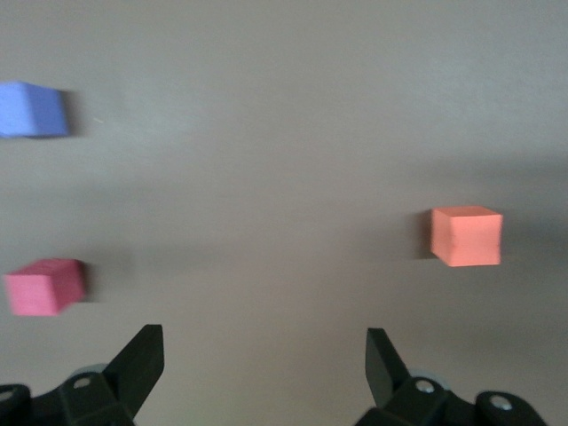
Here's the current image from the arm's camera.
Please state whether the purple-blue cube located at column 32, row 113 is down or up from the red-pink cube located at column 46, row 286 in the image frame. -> Up.
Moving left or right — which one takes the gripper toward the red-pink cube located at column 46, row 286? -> Left.
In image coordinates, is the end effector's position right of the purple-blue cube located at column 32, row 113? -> Yep.
